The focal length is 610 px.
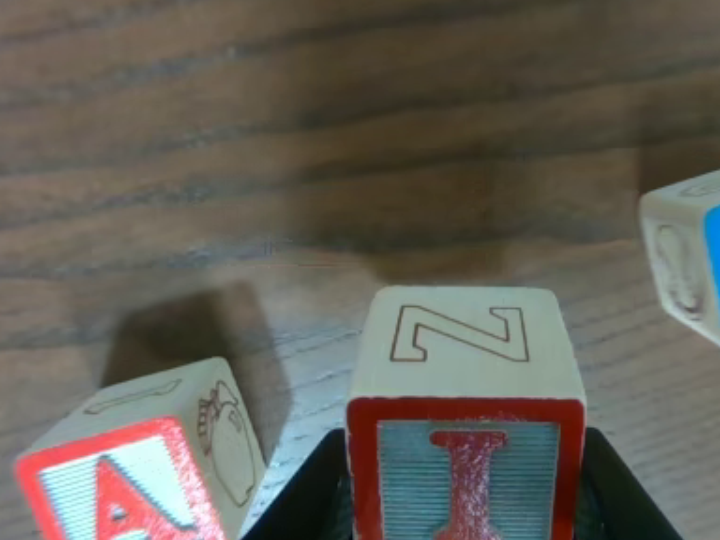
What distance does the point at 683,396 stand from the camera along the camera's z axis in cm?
13.7

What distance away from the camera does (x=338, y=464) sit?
84 millimetres

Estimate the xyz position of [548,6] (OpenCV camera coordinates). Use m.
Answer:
(0.039, -0.056, 0.122)

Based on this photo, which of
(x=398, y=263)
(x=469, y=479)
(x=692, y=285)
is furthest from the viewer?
(x=398, y=263)

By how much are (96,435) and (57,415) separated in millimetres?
40

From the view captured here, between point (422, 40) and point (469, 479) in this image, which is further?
point (422, 40)

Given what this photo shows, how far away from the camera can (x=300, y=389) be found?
0.467 feet

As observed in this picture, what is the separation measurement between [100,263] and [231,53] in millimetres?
53

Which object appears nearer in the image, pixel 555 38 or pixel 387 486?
pixel 387 486

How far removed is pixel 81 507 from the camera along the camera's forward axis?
0.383ft

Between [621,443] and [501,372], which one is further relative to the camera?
[621,443]

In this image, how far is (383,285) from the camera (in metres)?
0.136

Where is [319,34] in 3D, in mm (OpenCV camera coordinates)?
(-8, -49, 127)

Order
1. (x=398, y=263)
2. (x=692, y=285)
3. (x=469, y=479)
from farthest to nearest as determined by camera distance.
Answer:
1. (x=398, y=263)
2. (x=692, y=285)
3. (x=469, y=479)

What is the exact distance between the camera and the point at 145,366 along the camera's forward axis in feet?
0.470

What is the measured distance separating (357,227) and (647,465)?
0.091 metres

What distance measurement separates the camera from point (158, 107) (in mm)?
132

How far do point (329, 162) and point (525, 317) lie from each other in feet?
0.194

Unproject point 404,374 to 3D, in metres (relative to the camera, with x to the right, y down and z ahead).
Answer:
(0.006, 0.014, 0.080)

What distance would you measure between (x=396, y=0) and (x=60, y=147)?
7.5 cm

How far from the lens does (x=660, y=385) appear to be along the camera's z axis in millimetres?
137

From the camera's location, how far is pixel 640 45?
0.400 ft

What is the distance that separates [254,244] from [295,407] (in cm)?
3.8
